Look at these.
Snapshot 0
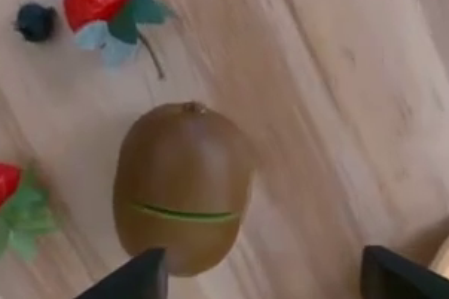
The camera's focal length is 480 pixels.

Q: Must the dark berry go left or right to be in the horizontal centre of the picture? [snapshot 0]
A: Right.
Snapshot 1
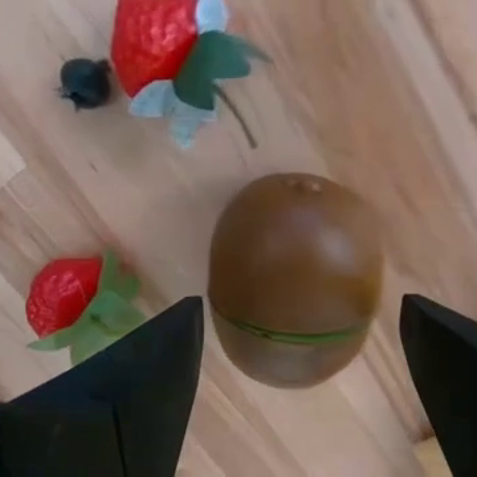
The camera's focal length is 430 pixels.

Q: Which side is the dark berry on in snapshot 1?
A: Left.
